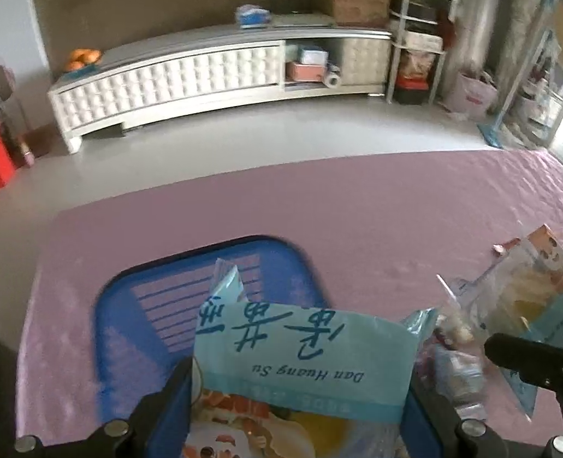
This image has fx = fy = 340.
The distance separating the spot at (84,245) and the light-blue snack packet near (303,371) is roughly 47.1 cm.
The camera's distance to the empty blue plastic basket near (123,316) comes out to 27.7 cm.
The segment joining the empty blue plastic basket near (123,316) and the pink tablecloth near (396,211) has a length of 40.5 cm.
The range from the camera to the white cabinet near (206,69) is 137.7 cm.
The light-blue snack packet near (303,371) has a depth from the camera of 9.4 cm.
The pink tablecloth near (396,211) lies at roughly 49.6 cm from the camera.
